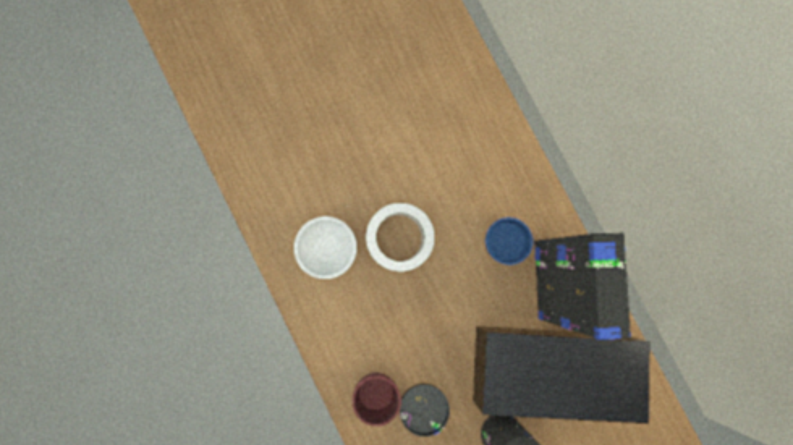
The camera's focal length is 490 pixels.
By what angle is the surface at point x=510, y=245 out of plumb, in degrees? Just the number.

90

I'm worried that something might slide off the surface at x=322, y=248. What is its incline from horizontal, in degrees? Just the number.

2

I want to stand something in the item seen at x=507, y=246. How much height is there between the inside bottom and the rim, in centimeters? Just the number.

1.8

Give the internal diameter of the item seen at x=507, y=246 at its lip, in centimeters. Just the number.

6.8

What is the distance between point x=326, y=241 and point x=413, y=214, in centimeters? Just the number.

14.9

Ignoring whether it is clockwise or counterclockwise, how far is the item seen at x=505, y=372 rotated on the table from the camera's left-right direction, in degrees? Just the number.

3

